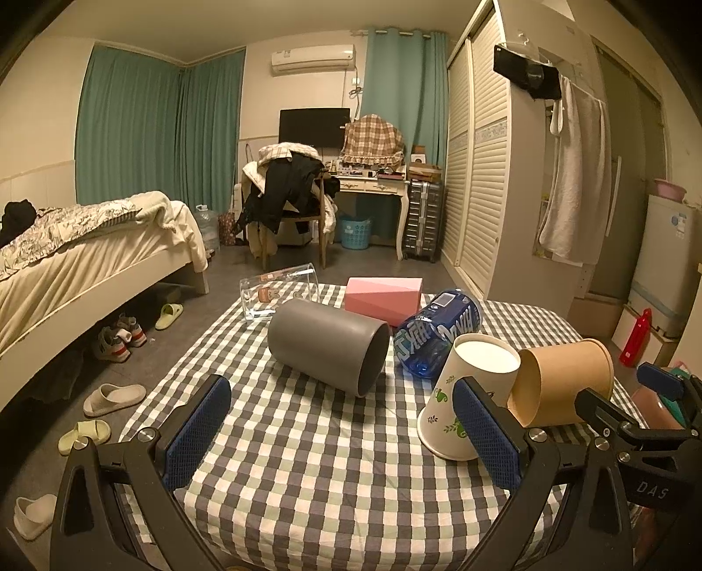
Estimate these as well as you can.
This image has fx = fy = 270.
Query: Quick one: depth of the brown paper cup near (566, 387)?
Result: 15.5cm
Query: Estimate how far from the lens the grey cup near (329, 345) is.
Result: 21.7cm
Query: Work out how far the checked tablecloth near (307, 461) is from the camera's viewpoint.
Result: 16.9cm
Query: Measured from the camera, is the white paper cup near (442, 414) farther than the pink box near (382, 299)? Answer yes or no.
Result: no
Query: What's the camera depth reading for the surface at (506, 216)?
Result: 105.6cm
Query: Check whether the distance from the camera to the surface at (359, 422) exceeds 47cm. Answer yes or no.
Result: no
Query: What's the camera's distance to the surface at (558, 353)?
Result: 17.6cm
